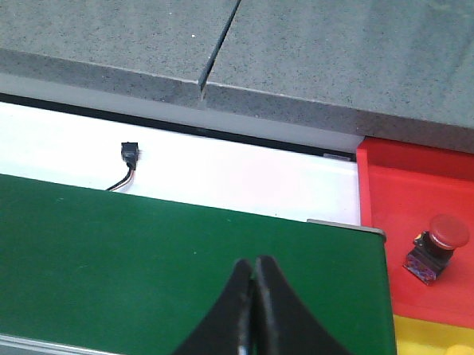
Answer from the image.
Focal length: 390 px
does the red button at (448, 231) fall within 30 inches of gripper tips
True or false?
true
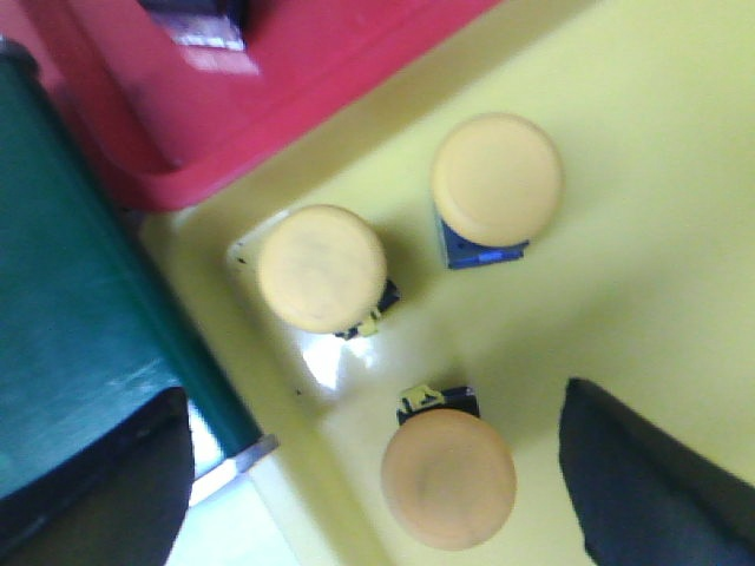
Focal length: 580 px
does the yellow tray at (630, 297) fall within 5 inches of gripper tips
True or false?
false
